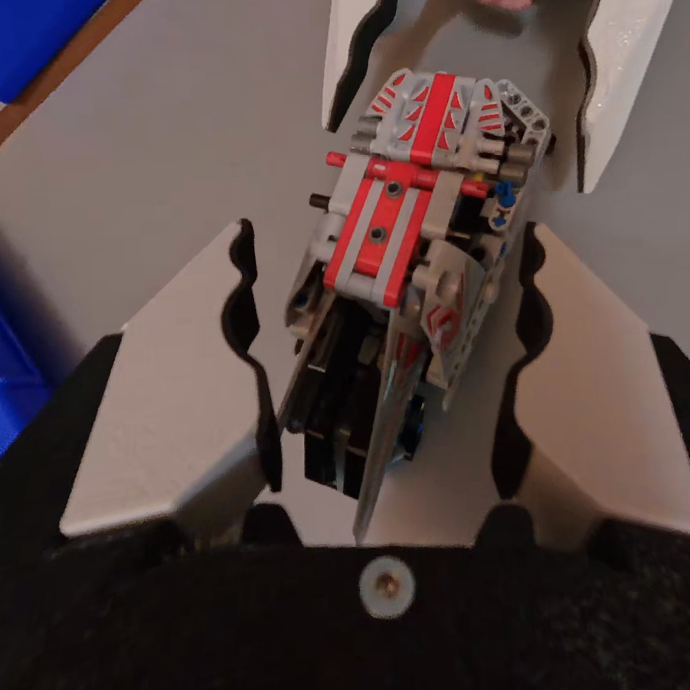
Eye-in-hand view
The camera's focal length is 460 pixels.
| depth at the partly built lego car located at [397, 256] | 14 cm |
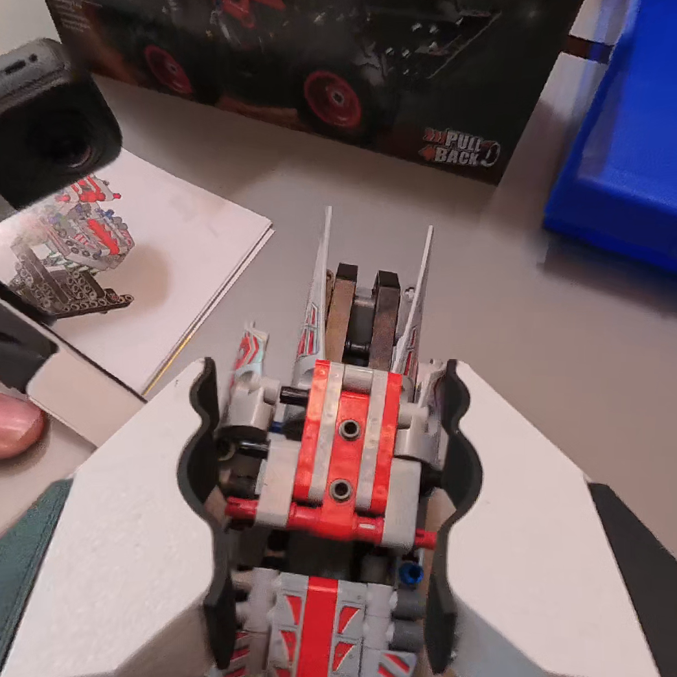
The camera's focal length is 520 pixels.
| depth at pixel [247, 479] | 13 cm |
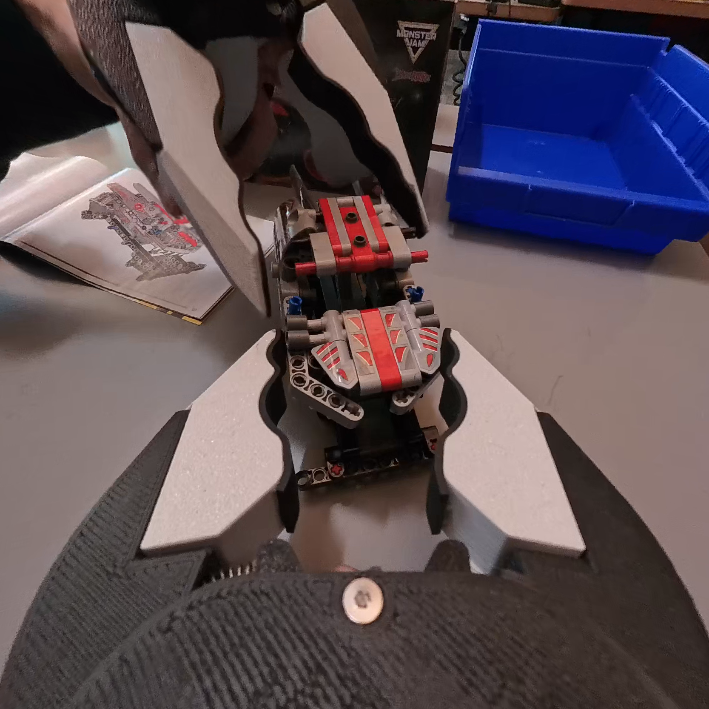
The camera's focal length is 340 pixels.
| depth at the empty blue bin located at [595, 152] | 43 cm |
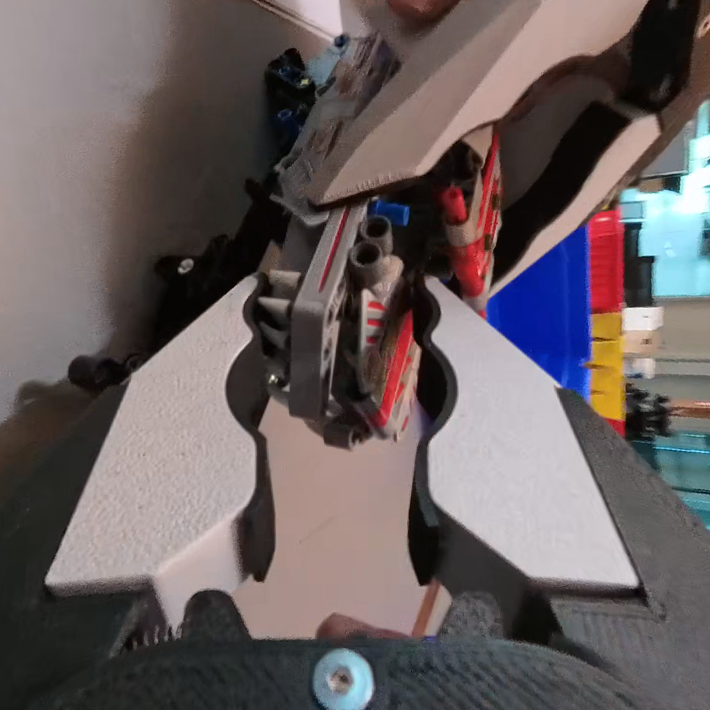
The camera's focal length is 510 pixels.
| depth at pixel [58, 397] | 13 cm |
